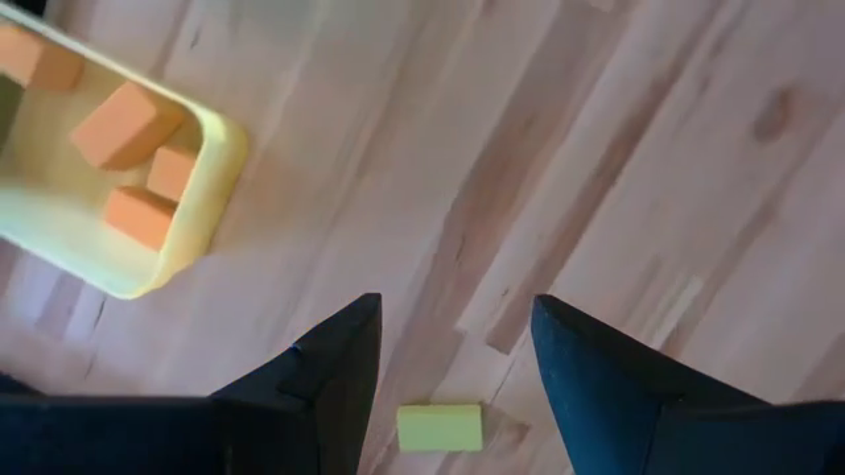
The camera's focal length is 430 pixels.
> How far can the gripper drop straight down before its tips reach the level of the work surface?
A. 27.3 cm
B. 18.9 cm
B
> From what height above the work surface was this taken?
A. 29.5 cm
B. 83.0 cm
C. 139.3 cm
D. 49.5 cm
A
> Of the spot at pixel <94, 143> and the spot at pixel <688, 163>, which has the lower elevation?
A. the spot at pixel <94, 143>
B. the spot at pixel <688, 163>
B
